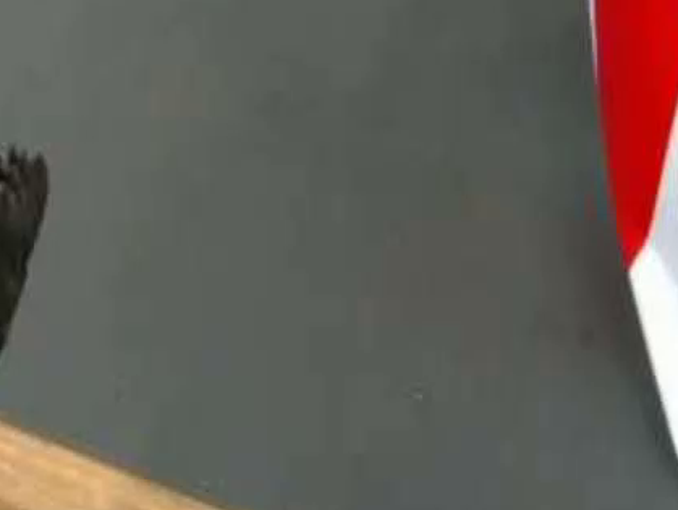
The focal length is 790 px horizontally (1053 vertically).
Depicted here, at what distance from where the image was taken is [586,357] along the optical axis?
0.791 feet

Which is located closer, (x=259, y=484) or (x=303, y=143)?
(x=259, y=484)

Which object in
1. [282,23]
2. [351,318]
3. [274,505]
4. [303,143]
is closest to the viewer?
[274,505]

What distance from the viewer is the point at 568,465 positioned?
8.39 inches

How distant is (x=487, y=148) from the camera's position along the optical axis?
32.5cm

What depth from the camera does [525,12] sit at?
0.423m

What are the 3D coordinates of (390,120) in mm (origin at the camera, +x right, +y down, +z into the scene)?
(22, -44, 339)

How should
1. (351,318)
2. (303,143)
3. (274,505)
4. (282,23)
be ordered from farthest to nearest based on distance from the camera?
(282,23) > (303,143) > (351,318) > (274,505)

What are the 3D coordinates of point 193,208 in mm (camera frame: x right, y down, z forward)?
(-55, -13, 292)

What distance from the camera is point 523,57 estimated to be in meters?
0.384

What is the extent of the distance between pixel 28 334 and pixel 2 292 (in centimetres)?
14.2

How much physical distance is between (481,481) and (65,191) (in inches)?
7.03

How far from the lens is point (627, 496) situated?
0.206 m

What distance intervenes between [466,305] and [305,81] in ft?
0.468

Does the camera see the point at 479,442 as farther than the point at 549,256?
No

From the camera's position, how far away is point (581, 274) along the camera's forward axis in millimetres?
268

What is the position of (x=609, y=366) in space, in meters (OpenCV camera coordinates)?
(0.080, 0.025, 0.238)

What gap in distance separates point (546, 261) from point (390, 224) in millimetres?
55

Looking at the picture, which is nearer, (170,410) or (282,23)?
(170,410)

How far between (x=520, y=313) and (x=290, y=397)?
7.9 cm

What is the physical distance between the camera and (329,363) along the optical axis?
0.777ft

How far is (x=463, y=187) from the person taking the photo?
0.305 meters

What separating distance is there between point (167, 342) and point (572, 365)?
12.2cm
